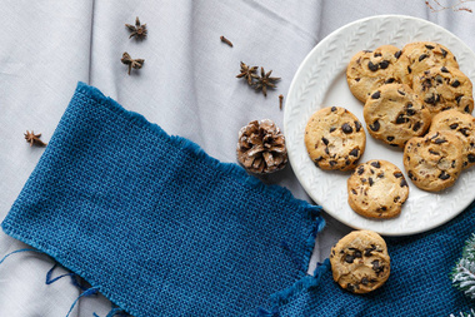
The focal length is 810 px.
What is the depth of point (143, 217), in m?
0.80
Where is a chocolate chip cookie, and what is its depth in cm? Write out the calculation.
Position in the image: (395, 114)
Edges: (365, 104), (429, 125)
Apparent size = √((429 - 365)² + (125 - 104)²) = 67 px
Actual size ≈ 6.5 cm
Distance from the camera = focal length · actual size / apparent size = 810 · 6.5 / 67 = 78.6 cm
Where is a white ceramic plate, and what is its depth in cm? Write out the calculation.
Position in the image: (334, 90)
Edges: (319, 43), (454, 216)
Apparent size = √((454 - 319)² + (216 - 43)²) = 219 px
Actual size ≈ 21.6 cm
Distance from the camera = focal length · actual size / apparent size = 810 · 21.6 / 219 = 79.9 cm
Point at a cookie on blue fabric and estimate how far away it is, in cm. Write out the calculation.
Position in the image: (360, 262)
Edges: (355, 292), (365, 229)
Apparent size = √((365 - 355)² + (292 - 229)²) = 64 px
Actual size ≈ 6.1 cm
Distance from the camera = focal length · actual size / apparent size = 810 · 6.1 / 64 = 77.2 cm
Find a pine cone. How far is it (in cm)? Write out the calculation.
Position in the image: (261, 147)
Edges: (251, 122), (271, 172)
Apparent size = √((271 - 251)² + (172 - 122)²) = 54 px
Actual size ≈ 5.3 cm
Distance from the camera = focal length · actual size / apparent size = 810 · 5.3 / 54 = 79.5 cm
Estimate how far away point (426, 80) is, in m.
0.79
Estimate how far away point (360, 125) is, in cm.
79.8
